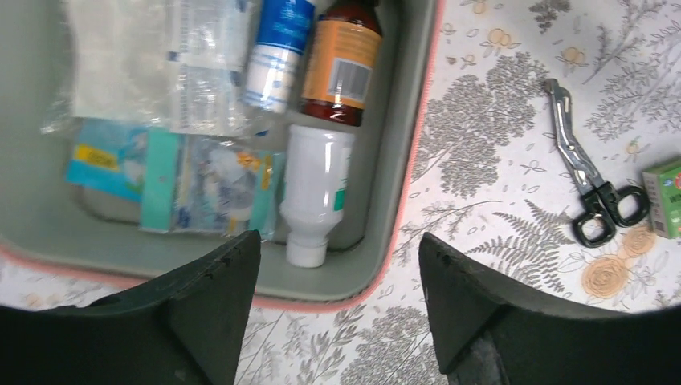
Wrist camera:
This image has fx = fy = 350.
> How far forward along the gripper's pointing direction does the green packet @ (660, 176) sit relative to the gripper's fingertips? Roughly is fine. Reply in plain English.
0.10 meters forward.
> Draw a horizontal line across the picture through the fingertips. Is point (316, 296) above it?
No.
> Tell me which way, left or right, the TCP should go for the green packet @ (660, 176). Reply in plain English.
Confirmed: right.
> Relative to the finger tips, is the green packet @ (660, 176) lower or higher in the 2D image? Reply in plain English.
In the 2D image, the green packet @ (660, 176) appears higher than the finger tips.
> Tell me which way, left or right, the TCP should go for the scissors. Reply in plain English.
Right, that's it.
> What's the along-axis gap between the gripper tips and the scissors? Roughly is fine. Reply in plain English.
Approximately 0.10 meters.
